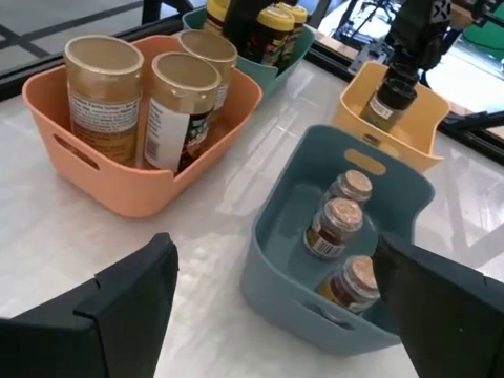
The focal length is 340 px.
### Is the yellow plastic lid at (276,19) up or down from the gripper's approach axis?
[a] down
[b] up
b

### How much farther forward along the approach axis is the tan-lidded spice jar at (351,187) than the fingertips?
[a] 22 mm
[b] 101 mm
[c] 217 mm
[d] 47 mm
c

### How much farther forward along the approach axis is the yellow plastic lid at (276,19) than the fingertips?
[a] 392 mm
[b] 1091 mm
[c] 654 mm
a

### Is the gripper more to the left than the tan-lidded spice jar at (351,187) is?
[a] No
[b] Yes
b

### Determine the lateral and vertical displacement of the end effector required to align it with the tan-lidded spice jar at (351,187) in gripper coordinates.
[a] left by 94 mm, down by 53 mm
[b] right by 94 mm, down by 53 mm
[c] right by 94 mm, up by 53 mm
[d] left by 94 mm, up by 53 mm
b

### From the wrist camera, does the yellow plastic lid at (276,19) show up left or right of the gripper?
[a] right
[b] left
a

